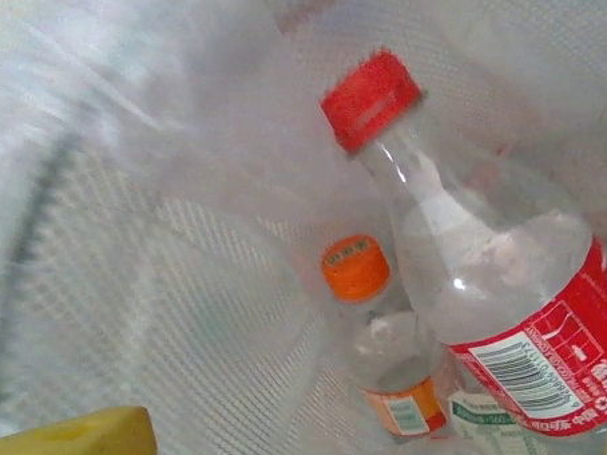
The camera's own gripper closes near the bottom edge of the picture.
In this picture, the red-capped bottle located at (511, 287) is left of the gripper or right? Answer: right
